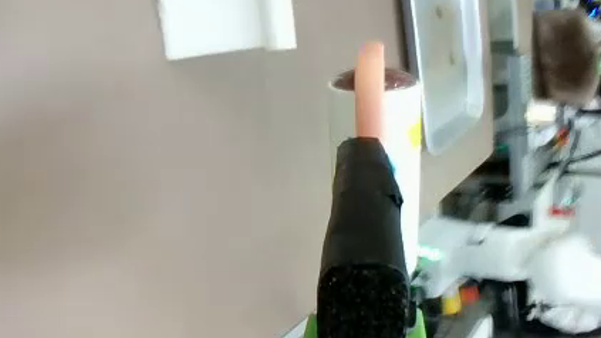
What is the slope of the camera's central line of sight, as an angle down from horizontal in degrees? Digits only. 38
